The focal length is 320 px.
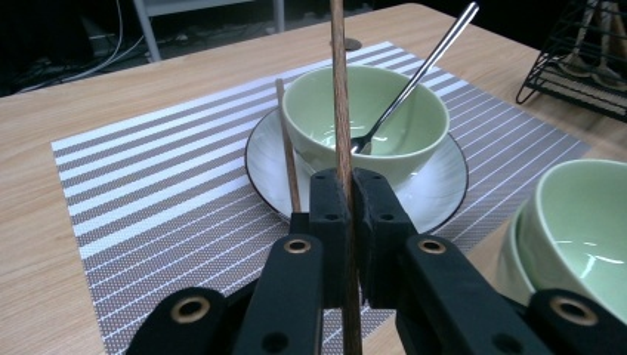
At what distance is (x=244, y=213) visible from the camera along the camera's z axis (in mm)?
254

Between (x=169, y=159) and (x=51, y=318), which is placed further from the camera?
(x=169, y=159)

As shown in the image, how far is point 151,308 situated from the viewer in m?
0.20

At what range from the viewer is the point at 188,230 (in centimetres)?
24.1

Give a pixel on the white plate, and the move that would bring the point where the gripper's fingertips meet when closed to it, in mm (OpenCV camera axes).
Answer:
(445,187), offset (96, 0, 143)

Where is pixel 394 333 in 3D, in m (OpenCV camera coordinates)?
(0.049, 0.095, 0.195)

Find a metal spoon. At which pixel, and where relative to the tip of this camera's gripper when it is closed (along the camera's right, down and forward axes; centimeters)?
(414,82), offset (7.3, -8.6, 14.9)

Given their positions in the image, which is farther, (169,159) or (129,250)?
(169,159)

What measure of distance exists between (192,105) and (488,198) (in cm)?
31.0

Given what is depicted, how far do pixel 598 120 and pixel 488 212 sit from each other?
0.23 meters

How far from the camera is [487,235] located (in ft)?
0.82

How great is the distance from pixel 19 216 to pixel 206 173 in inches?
5.48

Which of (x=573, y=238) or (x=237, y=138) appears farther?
(x=237, y=138)

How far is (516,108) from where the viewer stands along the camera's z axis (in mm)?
378

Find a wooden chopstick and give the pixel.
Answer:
(340, 96)

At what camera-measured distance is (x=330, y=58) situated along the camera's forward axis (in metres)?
0.45

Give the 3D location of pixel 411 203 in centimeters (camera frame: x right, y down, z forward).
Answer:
(7.8, 2.0, 25.7)

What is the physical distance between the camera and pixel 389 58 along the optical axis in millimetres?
454

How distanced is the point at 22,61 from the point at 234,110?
6.114ft

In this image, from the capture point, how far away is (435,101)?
0.25m
